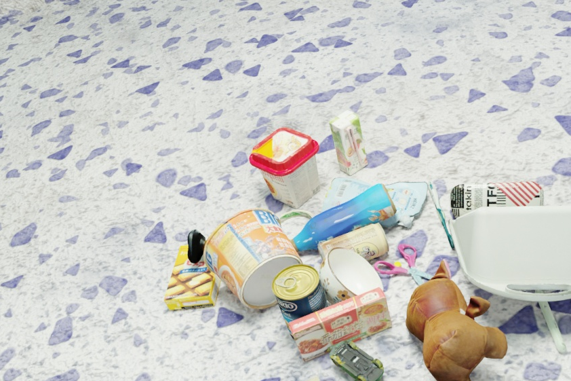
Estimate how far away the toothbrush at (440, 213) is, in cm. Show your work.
Opposite edges: (428, 182), (454, 249)
Physical size parallel to the image plane ~ 13.3 cm
Apparent size = sqrt((454 - 428)**2 + (249 - 182)**2) = 72 px
Focal length ~ 620 px
Depth = focal length * physical size / apparent size = 620 * 13.3 / 72 = 114.5 cm
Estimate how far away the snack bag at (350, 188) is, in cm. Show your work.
Opposite edges: (323, 199), (424, 205)
Physical size parallel to the image plane ~ 19.3 cm
Apparent size = sqrt((424 - 323)**2 + (205 - 199)**2) = 101 px
Depth = focal length * physical size / apparent size = 620 * 19.3 / 101 = 118.5 cm
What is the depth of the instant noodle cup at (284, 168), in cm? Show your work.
Opposite edges: (289, 128), (289, 206)
Physical size parallel to the image plane ~ 15.6 cm
Apparent size = 206 - 128 = 78 px
Depth = focal length * physical size / apparent size = 620 * 15.6 / 78 = 124.0 cm
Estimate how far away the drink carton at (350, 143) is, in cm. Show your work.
Opposite edges: (342, 112), (356, 172)
Physical size parallel to the image plane ~ 12.5 cm
Apparent size = sqrt((356 - 342)**2 + (172 - 112)**2) = 62 px
Depth = focal length * physical size / apparent size = 620 * 12.5 / 62 = 125.0 cm
